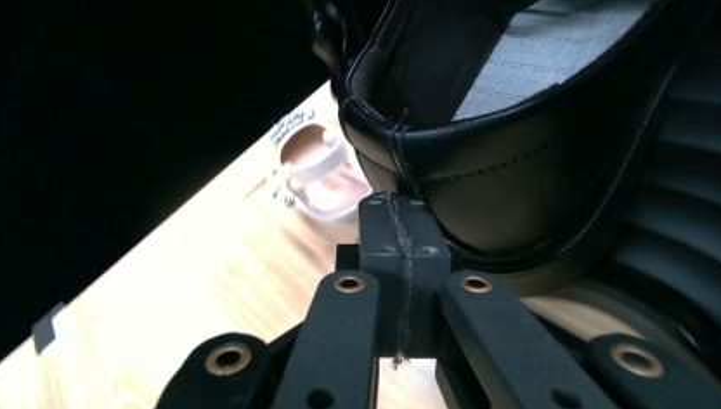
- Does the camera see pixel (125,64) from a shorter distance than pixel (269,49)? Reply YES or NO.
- YES
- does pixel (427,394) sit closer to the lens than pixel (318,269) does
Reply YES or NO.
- YES
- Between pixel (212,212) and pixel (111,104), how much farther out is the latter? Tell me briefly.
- Something like 0.440 m.
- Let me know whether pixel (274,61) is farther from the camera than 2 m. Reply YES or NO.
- NO
